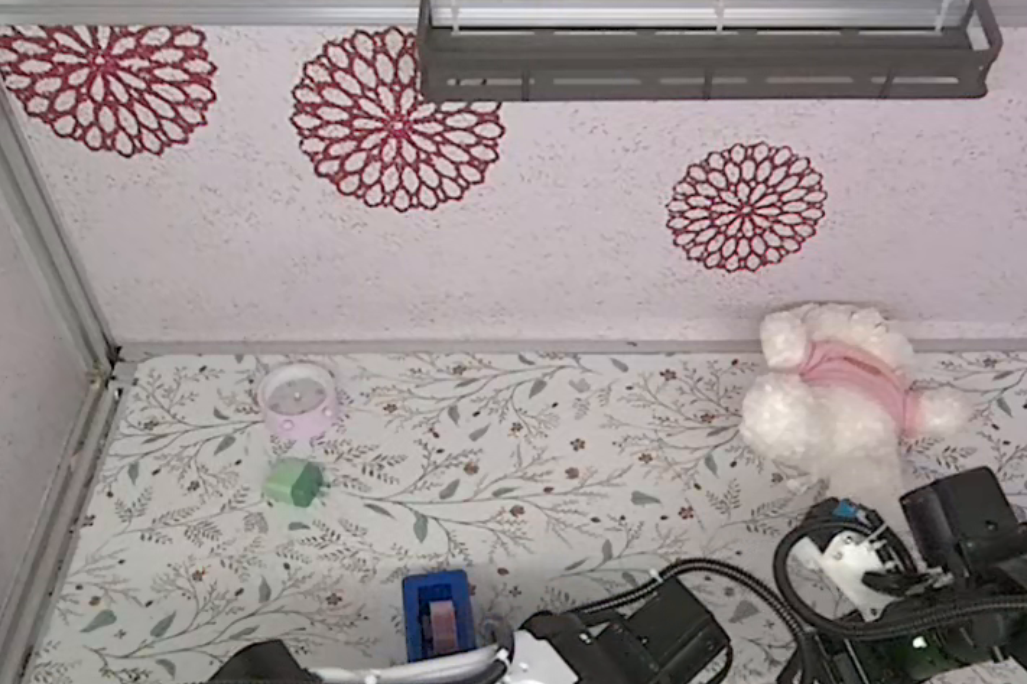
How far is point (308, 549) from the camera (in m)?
1.068
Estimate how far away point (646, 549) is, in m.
1.069
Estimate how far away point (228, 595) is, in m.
1.032
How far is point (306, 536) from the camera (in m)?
1.075
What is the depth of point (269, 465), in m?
1.129
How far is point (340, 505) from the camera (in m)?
1.100
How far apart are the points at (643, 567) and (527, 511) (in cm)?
13.3
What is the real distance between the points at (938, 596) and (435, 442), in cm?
59.4
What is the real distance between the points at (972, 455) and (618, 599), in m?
0.577
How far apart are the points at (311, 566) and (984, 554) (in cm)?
63.8
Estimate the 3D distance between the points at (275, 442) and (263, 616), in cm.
21.6
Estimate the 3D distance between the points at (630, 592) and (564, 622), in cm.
6.0
